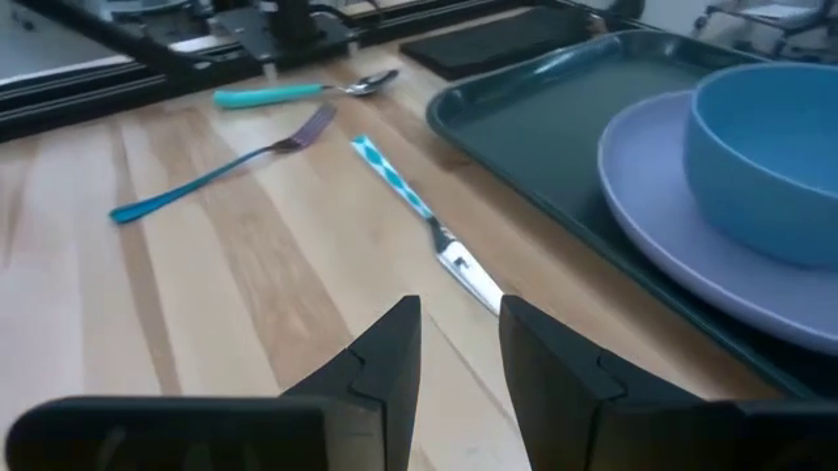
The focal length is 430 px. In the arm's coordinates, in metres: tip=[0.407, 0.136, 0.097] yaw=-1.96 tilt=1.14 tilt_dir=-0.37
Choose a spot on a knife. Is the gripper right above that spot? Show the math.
Knife: at (410, 195)
Spot straight below the gripper: (450, 457)
Offset right in the image: about -0.022 m
Offset up in the image: about 0.182 m
Image right, in the arm's axes = (cos(yaw), sin(yaw)) = (cos(-1.96), sin(-1.96)) = (-0.379, -0.925)
Image up, in the arm's axes = (-sin(yaw), cos(yaw)) = (0.925, -0.379)
Move = offset right * image right + offset up * image up = -0.022 * (-0.379, -0.925) + 0.182 * (0.925, -0.379) = (0.177, -0.049) m
Goal = tip + move = (0.407, 0.136) + (0.177, -0.049) = (0.584, 0.087) m
Distance to move = sqrt(0.177^2 + (-0.049)^2) = 0.184 m
Lined up (within 0.02 m)? 0.184 >= 0.02, so no
